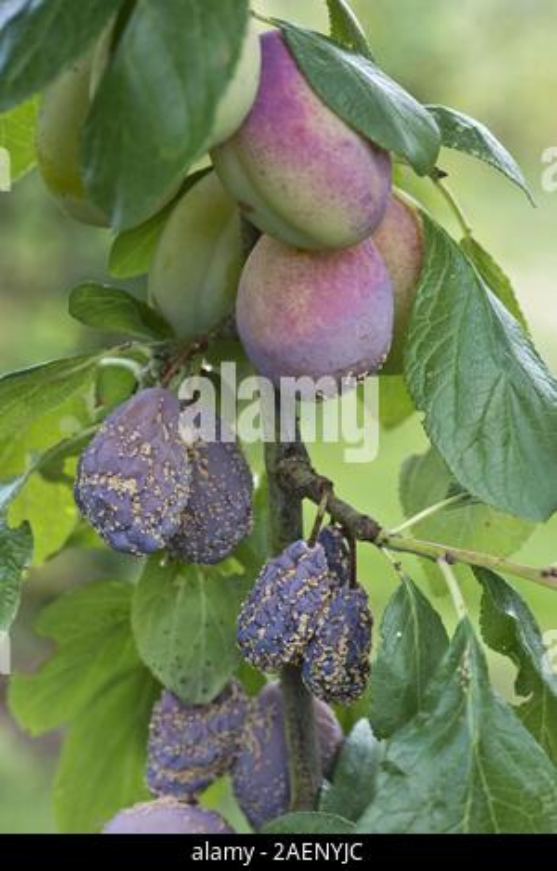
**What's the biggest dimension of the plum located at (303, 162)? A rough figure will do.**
~51 millimetres

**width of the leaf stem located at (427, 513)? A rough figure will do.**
~2 millimetres

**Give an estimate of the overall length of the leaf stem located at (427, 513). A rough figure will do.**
~23 millimetres

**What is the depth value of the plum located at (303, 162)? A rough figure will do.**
~501 millimetres

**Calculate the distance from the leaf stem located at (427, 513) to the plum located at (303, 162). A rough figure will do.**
~123 millimetres

